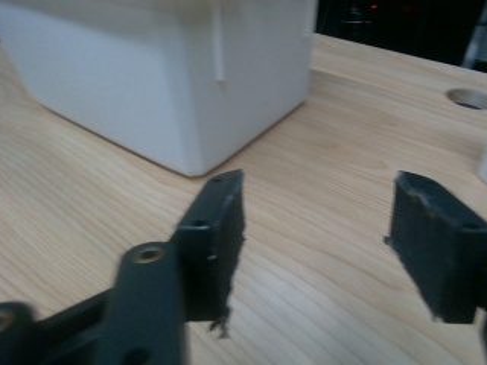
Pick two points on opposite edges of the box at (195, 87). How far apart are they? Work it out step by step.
Real span ≈ 23.8 cm
Edge pixels: (28, 87), (306, 87)
Span in pixels = 306 − 28 = 278 px
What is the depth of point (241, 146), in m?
0.253
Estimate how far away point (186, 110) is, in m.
0.192
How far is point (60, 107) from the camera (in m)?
0.271
